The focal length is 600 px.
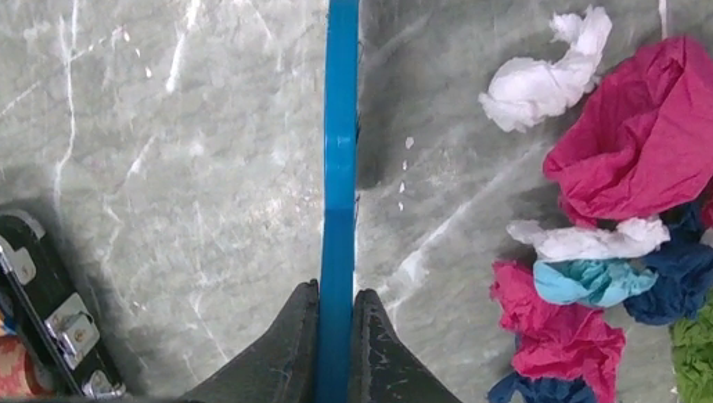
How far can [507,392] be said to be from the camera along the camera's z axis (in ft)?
0.901

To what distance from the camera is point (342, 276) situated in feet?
0.422

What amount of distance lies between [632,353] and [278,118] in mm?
197

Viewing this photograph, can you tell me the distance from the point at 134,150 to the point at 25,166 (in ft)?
0.183

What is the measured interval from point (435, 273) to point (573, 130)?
0.091 meters

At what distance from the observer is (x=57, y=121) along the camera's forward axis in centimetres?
26.6

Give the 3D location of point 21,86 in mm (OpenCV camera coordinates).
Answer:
(-144, -49, 261)

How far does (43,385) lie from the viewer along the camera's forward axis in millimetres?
281

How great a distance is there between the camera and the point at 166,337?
1.019ft

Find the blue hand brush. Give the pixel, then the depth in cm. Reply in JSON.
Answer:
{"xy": [341, 141], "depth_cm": 14.2}

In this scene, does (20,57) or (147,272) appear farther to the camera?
(147,272)

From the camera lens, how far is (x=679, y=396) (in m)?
0.279

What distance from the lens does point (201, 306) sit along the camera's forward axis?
299mm

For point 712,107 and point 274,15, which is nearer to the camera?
point 712,107

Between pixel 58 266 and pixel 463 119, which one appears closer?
pixel 463 119

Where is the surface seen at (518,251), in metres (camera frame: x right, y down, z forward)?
(0.072, 0.022, 0.263)

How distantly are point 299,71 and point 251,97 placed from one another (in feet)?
0.078

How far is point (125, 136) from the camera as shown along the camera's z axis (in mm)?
264
